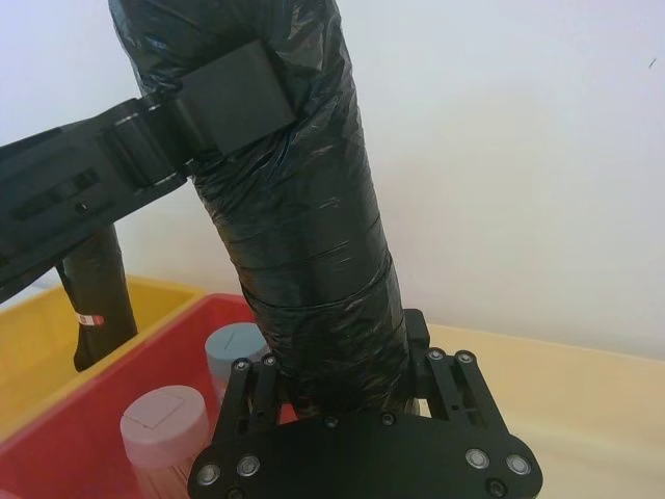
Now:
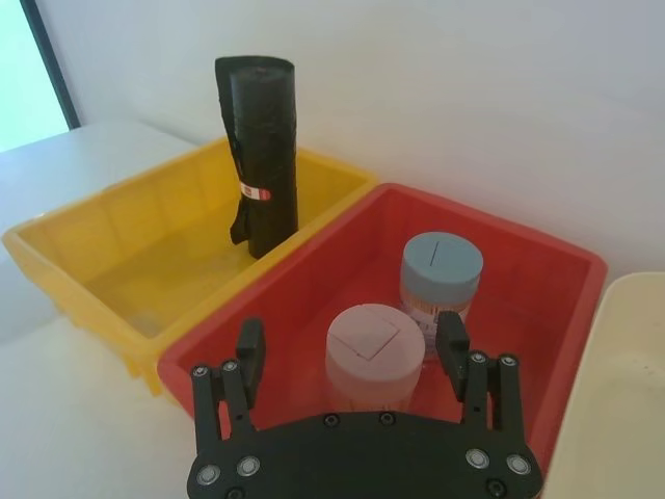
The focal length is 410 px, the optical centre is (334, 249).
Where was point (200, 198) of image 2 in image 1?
[48, 335]
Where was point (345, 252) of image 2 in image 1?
[175, 356]
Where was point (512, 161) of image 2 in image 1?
hidden
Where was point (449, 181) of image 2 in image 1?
hidden
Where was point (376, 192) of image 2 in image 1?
[201, 303]
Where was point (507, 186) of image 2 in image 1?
hidden
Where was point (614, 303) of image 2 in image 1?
hidden
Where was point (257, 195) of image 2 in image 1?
[91, 322]
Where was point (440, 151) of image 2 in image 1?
hidden
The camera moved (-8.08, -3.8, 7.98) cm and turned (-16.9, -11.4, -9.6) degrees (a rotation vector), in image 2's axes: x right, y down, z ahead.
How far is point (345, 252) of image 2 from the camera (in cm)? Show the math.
In image 1: (175, 356)
Lens distortion: small
Without the rotation = (175, 356) rotated by (16.9, 11.4, 9.6) degrees = (261, 211)
Parallax in x = 261 − 345 = -84 px
Pixels from centre = 261 − 334 = -73 px
Depth = (focal length × move right − pixels from centre × move ahead) ÷ parallax = (410 × (-8.08) − (-73) × 7.98) ÷ (-84) = (-3312.8 − (-582.54)) ÷ (-84) = -2730.26 ÷ (-84) = 32.5 cm
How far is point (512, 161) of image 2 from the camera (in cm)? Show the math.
In image 1: hidden, so can't triangulate
Estimated depth ≈ 32.1 cm
